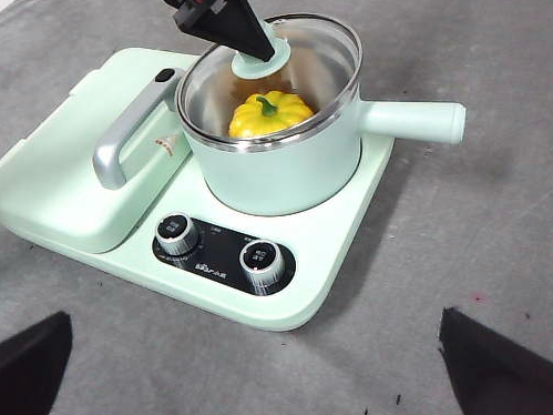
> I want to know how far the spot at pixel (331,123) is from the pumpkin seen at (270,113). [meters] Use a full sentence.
The spot at pixel (331,123) and the pumpkin seen at (270,113) sit about 0.077 meters from each other.
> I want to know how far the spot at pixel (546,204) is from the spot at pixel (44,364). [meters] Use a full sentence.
The spot at pixel (546,204) and the spot at pixel (44,364) sit about 0.466 meters from each other.
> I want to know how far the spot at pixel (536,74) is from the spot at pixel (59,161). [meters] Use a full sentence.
The spot at pixel (536,74) and the spot at pixel (59,161) sit about 0.523 meters from each other.
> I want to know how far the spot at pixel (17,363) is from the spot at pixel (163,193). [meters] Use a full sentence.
The spot at pixel (17,363) and the spot at pixel (163,193) sit about 0.392 meters from each other.
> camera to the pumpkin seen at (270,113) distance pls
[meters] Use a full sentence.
The camera sees the pumpkin seen at (270,113) at a depth of 0.441 meters.
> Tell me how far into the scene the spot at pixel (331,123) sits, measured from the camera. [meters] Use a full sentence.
Seen from the camera, the spot at pixel (331,123) lies at a depth of 0.384 meters.
